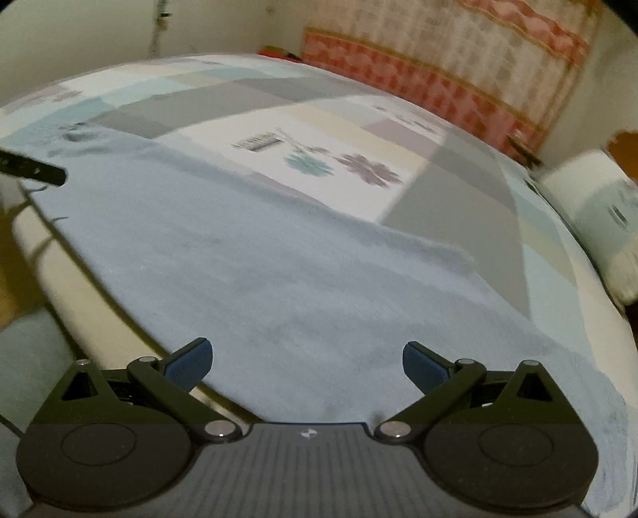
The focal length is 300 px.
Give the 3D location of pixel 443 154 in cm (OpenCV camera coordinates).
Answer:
(34.1, -31.0, 67.2)

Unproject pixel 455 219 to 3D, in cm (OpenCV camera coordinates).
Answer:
(22.4, -8.5, 41.9)

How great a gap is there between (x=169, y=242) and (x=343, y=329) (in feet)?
0.542

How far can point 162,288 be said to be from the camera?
207 millimetres

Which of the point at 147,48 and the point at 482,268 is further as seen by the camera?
the point at 147,48

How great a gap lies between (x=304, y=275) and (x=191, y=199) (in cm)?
14.7

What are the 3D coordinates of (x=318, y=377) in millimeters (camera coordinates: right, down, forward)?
(5, 69, 191)

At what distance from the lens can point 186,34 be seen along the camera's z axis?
1406 millimetres

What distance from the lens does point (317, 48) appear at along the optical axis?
6.948 ft

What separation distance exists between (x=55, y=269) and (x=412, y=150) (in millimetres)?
674

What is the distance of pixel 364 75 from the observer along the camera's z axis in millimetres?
2099

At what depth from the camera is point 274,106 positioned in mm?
582

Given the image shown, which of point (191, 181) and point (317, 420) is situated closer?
point (317, 420)

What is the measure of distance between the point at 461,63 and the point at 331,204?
2337mm

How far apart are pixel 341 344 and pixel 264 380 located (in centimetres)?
6.3

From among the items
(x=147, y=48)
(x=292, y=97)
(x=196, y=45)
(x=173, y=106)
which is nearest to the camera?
(x=173, y=106)

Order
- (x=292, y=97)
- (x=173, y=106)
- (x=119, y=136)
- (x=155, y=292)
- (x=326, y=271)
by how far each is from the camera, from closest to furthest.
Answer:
(x=155, y=292) → (x=326, y=271) → (x=119, y=136) → (x=173, y=106) → (x=292, y=97)

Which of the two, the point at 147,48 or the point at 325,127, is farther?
the point at 147,48

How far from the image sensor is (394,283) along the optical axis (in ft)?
0.892

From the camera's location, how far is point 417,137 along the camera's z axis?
2.331ft

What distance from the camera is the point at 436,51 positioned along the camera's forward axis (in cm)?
170.3

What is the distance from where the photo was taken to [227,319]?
0.671 ft

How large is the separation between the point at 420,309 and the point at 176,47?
2.205 m
